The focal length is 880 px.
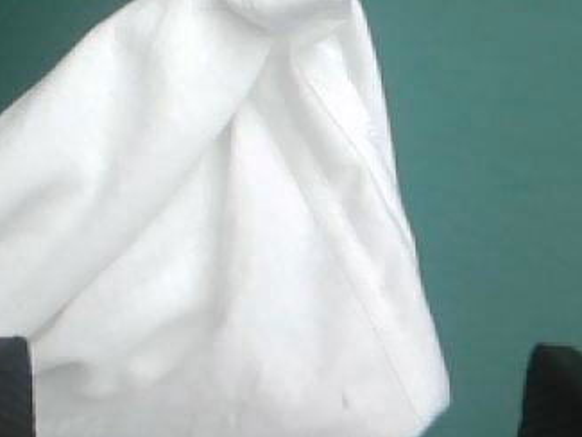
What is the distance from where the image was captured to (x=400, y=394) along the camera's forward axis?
0.240m

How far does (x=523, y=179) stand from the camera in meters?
0.268

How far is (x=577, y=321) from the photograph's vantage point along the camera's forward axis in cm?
27.1

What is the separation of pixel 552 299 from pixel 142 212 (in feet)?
0.413

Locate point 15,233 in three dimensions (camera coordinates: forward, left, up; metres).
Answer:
(0.228, 0.071, -0.004)

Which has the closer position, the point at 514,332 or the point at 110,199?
the point at 110,199

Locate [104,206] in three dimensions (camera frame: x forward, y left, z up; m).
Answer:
(0.231, 0.049, 0.003)

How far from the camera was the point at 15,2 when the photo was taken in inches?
10.18

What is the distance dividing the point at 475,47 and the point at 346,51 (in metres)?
0.043

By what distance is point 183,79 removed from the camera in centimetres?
23.1

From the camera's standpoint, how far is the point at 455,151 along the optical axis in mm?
267

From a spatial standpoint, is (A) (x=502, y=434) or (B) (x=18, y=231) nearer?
(B) (x=18, y=231)

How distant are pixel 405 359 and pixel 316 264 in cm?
3.5

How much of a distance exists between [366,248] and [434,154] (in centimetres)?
4.2

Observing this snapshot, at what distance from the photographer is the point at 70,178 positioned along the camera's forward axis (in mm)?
229

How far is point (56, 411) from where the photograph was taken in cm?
24.5

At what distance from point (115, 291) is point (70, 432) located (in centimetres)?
4.1

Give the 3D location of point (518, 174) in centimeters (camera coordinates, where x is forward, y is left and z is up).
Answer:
(26.8, -6.8, 1.3)

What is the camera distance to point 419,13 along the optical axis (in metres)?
0.264

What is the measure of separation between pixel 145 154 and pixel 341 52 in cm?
6.3
